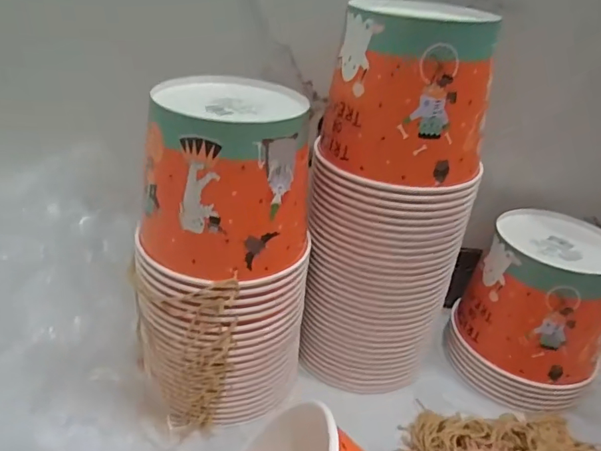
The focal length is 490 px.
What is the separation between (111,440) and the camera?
0.457 metres

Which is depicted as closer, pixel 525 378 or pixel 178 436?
pixel 178 436

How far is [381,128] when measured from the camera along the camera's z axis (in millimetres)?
407

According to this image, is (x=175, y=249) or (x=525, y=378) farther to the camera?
(x=525, y=378)

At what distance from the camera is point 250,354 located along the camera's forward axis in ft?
1.501

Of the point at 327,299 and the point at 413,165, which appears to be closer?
the point at 413,165

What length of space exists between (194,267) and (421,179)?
7.98 inches

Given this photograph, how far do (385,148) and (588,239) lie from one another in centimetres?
28.3

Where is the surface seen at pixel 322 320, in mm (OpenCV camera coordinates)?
(23, 99, 518)

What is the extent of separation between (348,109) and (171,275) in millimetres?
205

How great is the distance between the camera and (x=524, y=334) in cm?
51.0

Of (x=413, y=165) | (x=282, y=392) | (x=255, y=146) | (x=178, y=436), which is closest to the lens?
(x=255, y=146)

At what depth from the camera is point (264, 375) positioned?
19.11 inches

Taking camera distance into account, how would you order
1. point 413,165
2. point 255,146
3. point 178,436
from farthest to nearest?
point 178,436 → point 413,165 → point 255,146

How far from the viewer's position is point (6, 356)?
47.4cm

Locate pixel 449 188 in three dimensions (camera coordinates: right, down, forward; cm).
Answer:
(13.0, -3.2, 43.0)

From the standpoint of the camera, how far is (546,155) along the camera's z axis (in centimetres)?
66.1

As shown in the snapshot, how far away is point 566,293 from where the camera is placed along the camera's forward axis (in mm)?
474

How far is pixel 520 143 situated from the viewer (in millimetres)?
679

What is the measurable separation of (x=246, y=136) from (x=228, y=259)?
102mm

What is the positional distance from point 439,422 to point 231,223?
29.2 centimetres

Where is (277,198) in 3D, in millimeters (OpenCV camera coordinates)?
(-18, -22, 395)

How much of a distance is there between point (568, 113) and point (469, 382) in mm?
356
